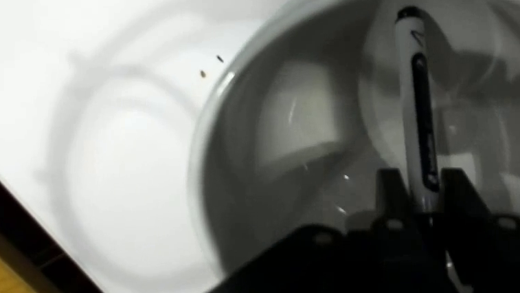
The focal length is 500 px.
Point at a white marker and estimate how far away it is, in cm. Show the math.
Position in the image: (422, 104)
Opposite edges: (410, 6), (426, 214)
Apparent size = sqrt((426 - 410)**2 + (214 - 6)**2) = 209 px
Actual size ~ 7.1 cm
Distance = focal length * actual size / apparent size = 500 * 7.1 / 209 = 17.0 cm
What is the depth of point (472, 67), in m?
0.201
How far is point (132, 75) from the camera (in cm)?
21.5
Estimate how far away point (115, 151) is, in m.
0.233
